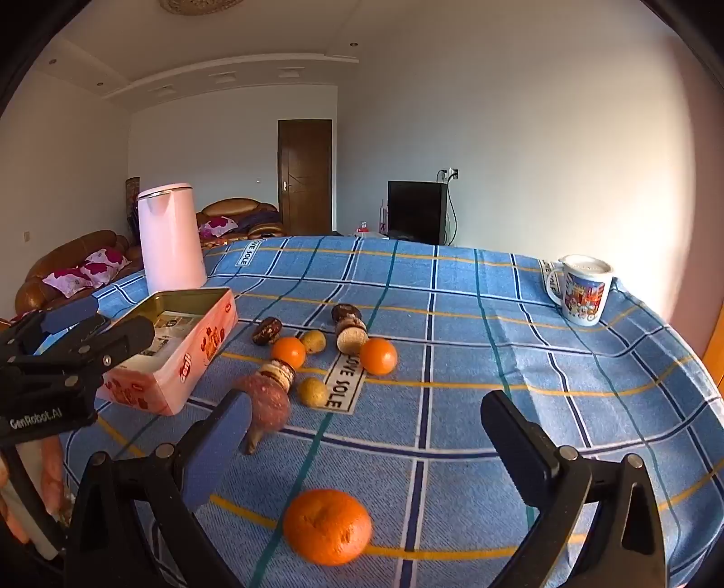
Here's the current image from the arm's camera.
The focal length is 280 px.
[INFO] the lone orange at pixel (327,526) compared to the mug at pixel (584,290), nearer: the lone orange
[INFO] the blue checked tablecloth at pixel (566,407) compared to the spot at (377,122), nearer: the blue checked tablecloth at pixel (566,407)
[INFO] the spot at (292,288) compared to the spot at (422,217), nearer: the spot at (292,288)
